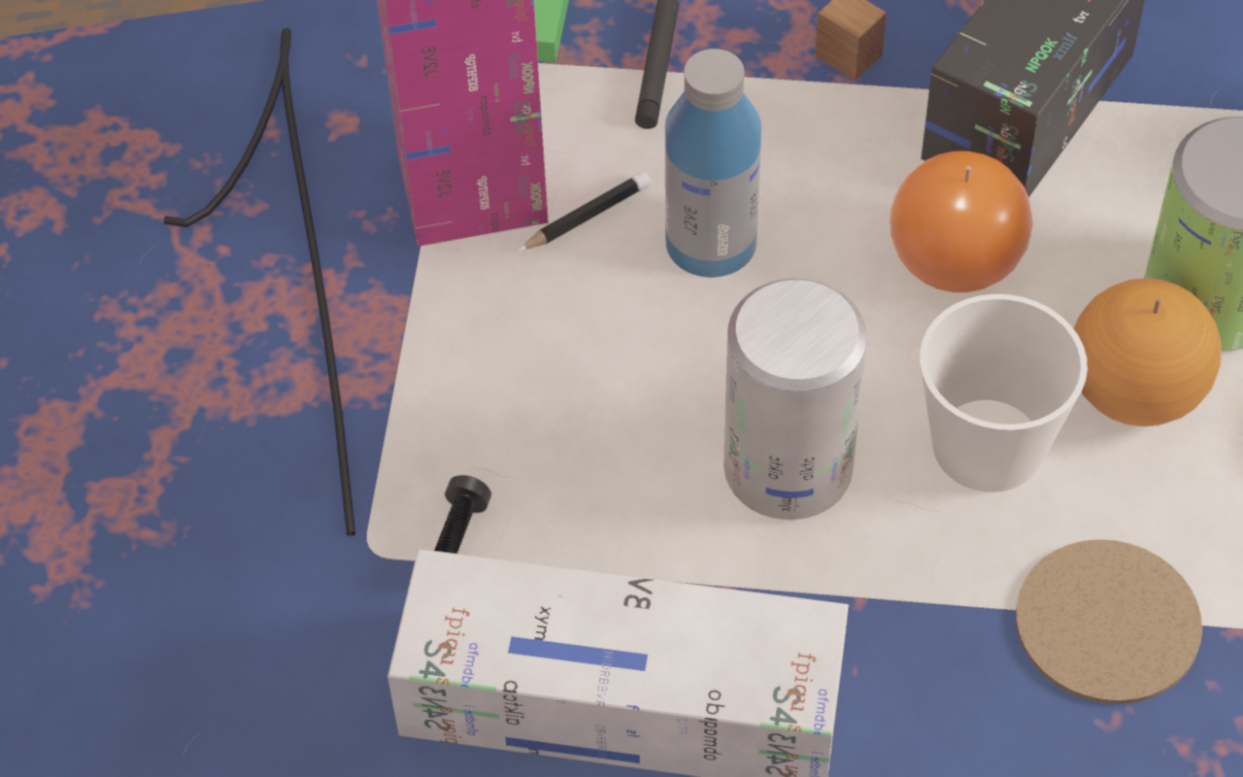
Of the pair the coaster located at (1108, 622) and pixel (1167, 104), the one farther out is pixel (1167, 104).
In the real scene, the block located at (850, 36) and the coaster located at (1108, 622) are separated by 0.4 m, point to point.
The z-distance from the camera to pixel (464, 151) is 1.4 m.
Measured from the camera, the closer of the can located at (792, 397) and the block located at (850, 36) is the can.
